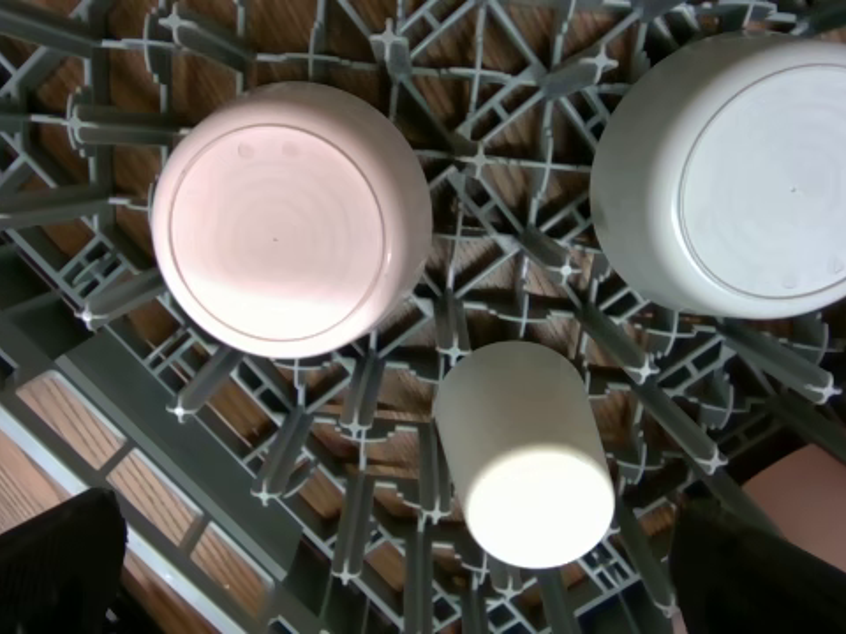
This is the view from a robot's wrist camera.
<question>how far from the white cup at (517, 430) are the gripper tips right now
Report lengths in millimeters. Leave out the unit.</question>
<answer>129</answer>
